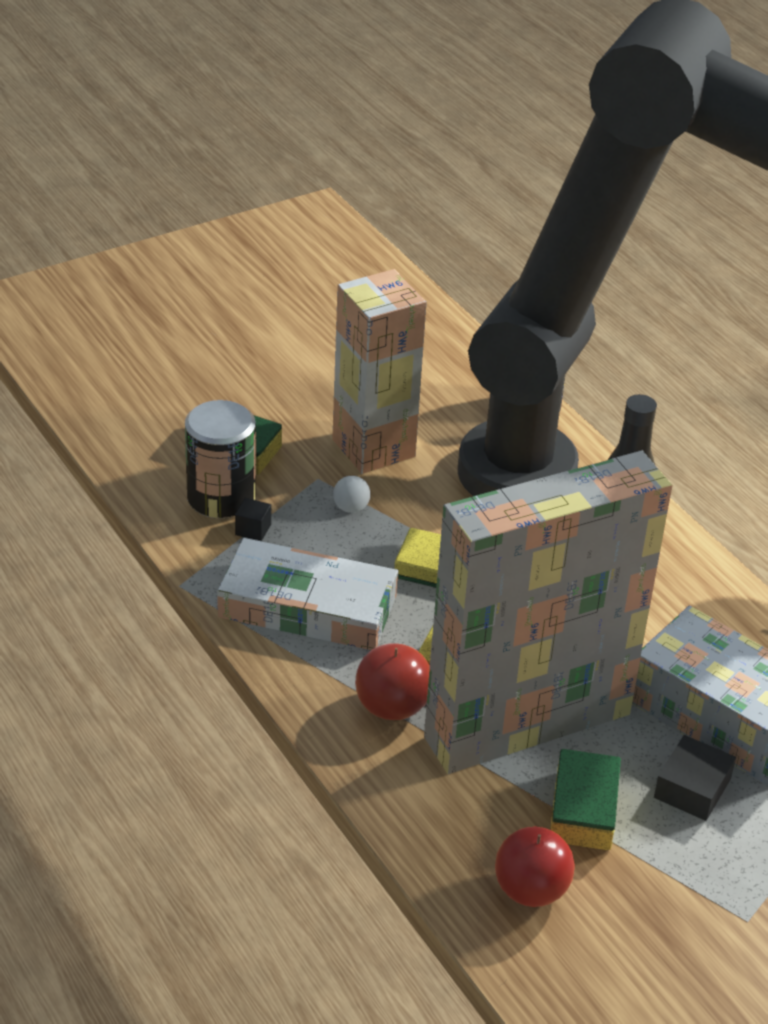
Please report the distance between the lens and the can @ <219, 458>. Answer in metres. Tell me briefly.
Close to 1.98 m.

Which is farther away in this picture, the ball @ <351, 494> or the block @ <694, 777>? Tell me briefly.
Farther: the ball

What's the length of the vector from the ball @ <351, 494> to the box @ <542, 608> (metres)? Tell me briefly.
I'd say 0.40 m.

